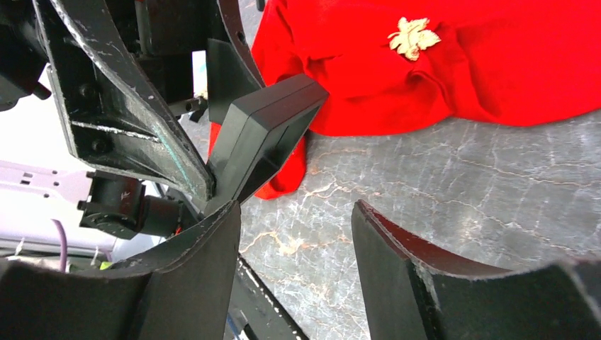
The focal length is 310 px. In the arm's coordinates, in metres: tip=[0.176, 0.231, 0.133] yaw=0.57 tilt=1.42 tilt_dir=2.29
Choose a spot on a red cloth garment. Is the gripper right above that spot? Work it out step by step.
Red cloth garment: pixel (507, 72)
Spot straight below the gripper: (414, 246)
Offset right in the image ≈ 0.092 m
Offset up in the image ≈ 0.104 m
Image right, in the arm's axes = (cos(yaw), sin(yaw)) = (cos(0.57), sin(0.57)) = (0.842, 0.540)
Image up, in the arm's axes = (-sin(yaw), cos(yaw)) = (-0.540, 0.842)
Move = offset right × image right + offset up × image up = 0.092 × (0.842, 0.540) + 0.104 × (-0.540, 0.842) = (0.021, 0.137) m
New position = tip + move = (0.176, 0.231) + (0.021, 0.137) = (0.197, 0.368) m
Length of the move = √(0.021² + 0.137²) = 0.139 m
Lined up (within 0.02 m)? 0.139 ≥ 0.02, so no
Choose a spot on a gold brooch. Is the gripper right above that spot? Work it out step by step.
Gold brooch: pixel (414, 38)
Spot straight below the gripper: (414, 246)
Offset right in the image ≈ 0.041 m
Offset up in the image ≈ 0.168 m
Image right, in the arm's axes = (cos(yaw), sin(yaw)) = (cos(0.57), sin(0.57)) = (0.842, 0.540)
Image up, in the arm's axes = (-sin(yaw), cos(yaw)) = (-0.540, 0.842)
Move = offset right × image right + offset up × image up = 0.041 × (0.842, 0.540) + 0.168 × (-0.540, 0.842) = (-0.056, 0.164) m
New position = tip + move = (0.176, 0.231) + (-0.056, 0.164) = (0.120, 0.395) m
Length of the move = √((-0.056)² + 0.164²) = 0.173 m
Lined up (within 0.02 m)? 0.173 ≥ 0.02, so no
